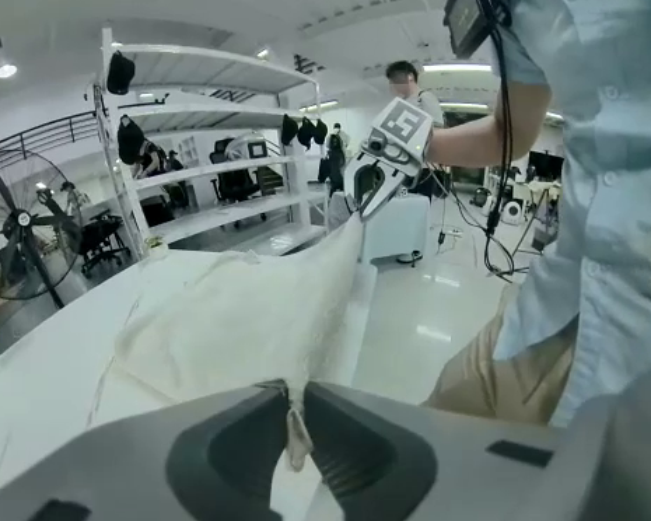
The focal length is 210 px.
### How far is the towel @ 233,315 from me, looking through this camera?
29.1 centimeters.

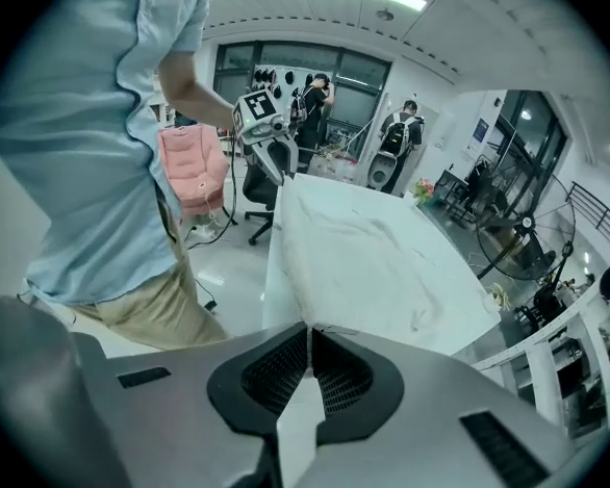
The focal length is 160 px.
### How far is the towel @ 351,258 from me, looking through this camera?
32.6 centimeters.

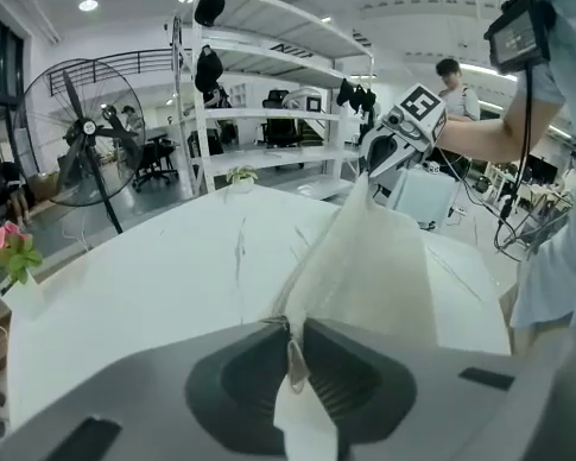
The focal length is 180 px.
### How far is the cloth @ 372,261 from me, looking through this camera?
24.6 centimeters.

